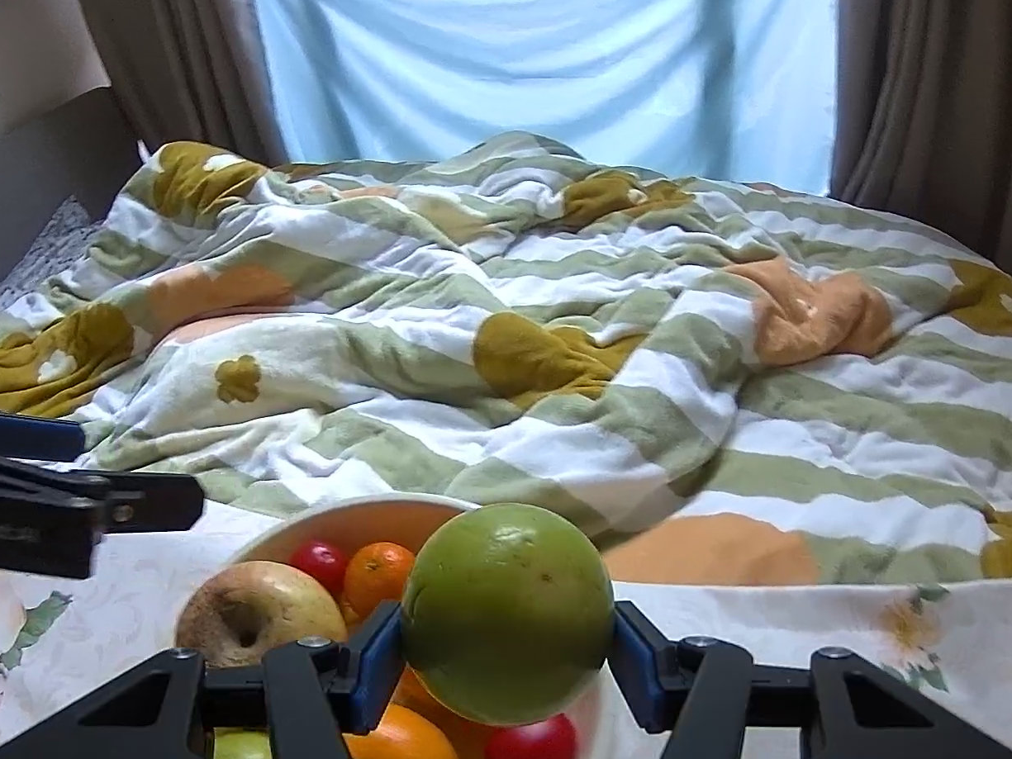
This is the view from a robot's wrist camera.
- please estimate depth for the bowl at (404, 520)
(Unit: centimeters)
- 28 cm
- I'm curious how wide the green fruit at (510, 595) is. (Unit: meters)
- 0.04 m
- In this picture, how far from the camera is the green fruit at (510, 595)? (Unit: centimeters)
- 11 cm
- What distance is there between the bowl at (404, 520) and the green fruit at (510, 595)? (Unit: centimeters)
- 18 cm
